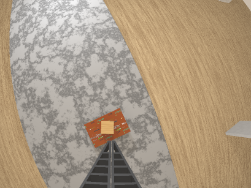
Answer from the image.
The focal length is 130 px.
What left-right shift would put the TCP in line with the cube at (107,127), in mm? 15 mm to the left
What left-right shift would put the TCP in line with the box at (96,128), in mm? 53 mm to the left
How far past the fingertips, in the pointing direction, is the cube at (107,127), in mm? 202 mm
